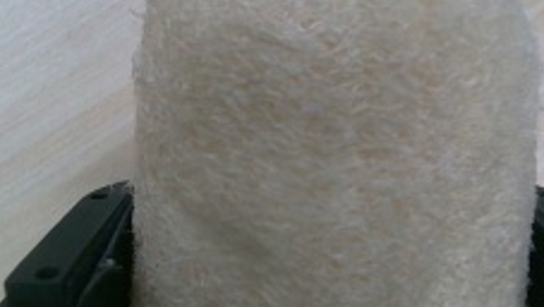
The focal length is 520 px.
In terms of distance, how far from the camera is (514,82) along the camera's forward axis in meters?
0.07

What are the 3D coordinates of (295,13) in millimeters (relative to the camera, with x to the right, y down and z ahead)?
(3, -17, 65)

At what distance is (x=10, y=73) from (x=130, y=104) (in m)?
0.04

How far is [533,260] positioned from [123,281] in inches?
2.54

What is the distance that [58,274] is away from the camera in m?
0.07

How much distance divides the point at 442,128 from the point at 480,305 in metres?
0.03

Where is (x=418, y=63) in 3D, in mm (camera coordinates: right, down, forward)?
(19, -11, 67)

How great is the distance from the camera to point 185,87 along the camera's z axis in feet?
0.23

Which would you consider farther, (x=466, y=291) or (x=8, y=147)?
(x=8, y=147)

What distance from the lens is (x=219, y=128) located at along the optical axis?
6.8cm

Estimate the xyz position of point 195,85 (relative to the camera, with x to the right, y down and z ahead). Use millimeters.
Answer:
(-10, -9, 68)

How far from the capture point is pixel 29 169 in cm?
15.4

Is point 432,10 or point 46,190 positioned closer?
point 432,10

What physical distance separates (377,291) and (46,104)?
0.12m

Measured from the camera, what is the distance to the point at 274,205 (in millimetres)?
67

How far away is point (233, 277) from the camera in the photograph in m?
0.07

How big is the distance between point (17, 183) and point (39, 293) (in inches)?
4.02

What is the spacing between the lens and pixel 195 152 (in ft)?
0.23

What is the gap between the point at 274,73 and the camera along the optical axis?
66 millimetres

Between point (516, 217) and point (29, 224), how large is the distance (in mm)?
135
